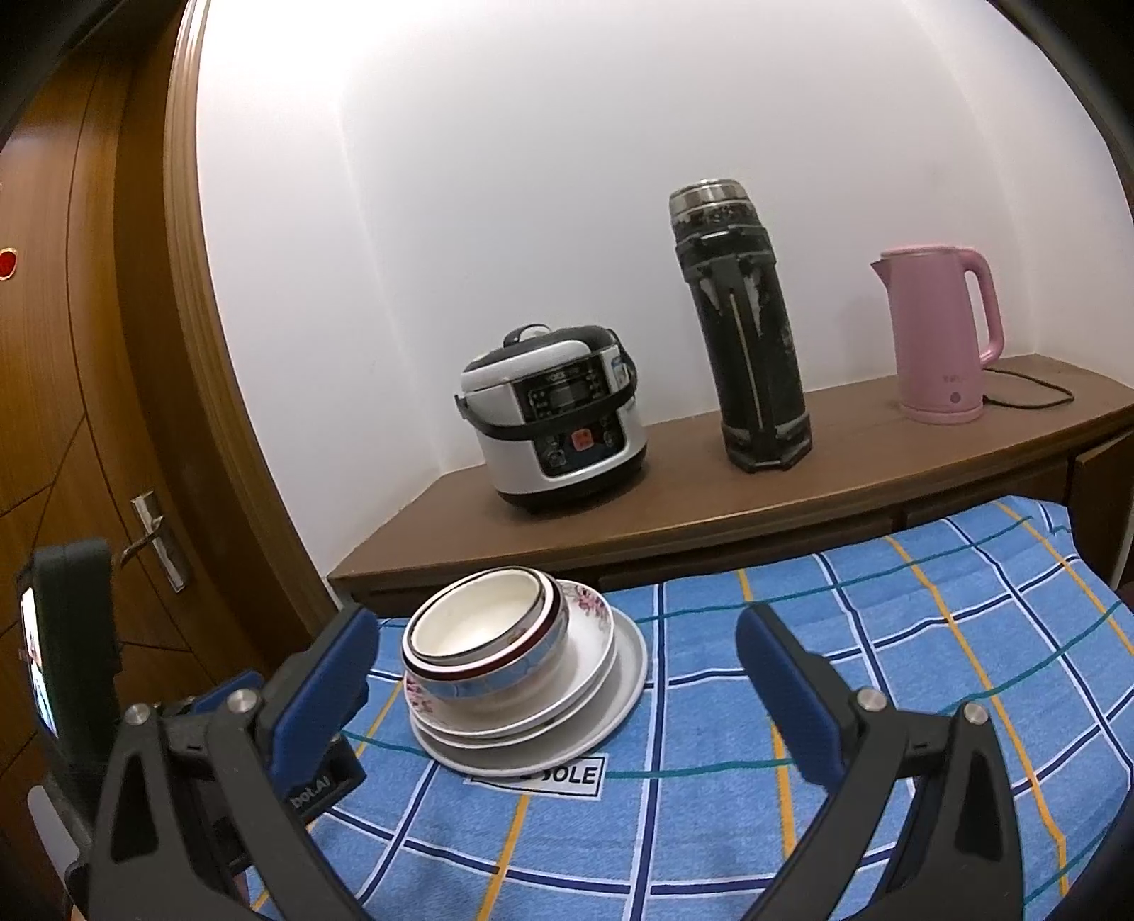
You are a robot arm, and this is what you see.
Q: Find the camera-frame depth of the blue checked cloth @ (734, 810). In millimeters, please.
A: Roughly 173 mm.
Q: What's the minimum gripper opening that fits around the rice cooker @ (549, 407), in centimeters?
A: Somewhere near 20.7 cm.
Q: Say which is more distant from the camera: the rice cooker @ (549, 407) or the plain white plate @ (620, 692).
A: It would be the rice cooker.
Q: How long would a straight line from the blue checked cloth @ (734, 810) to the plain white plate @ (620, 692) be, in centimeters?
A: About 13.2 cm, straight-line.
